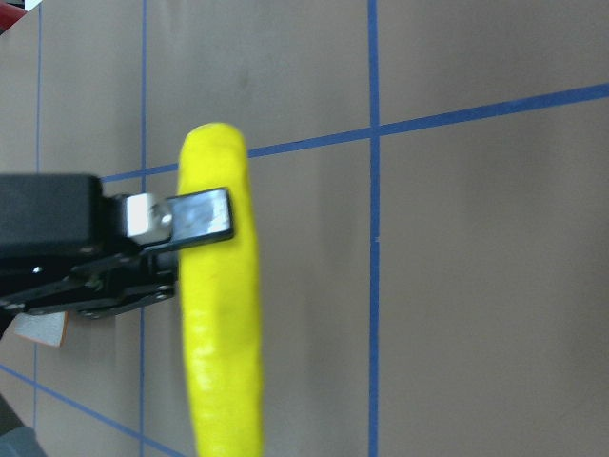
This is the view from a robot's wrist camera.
Seen from the camera, point 477,262 lies at a depth of 35.8 cm.
In this image, the depth of point 401,291 is roughly 39.5 cm.
The distance from the camera to point 582,310 comes out to 31.4 cm.
Measured from the camera, point 363,145 is 42.3 cm away.
Straight-line distance, point 582,310 to point 363,145: 22.7 cm.
In camera coordinates, point 75,387 has a depth of 71.2 cm.
The distance from the camera to point 434,282 is 37.8 cm.
Measured point to point, point 477,262 and point 401,291 are 7.2 cm apart.
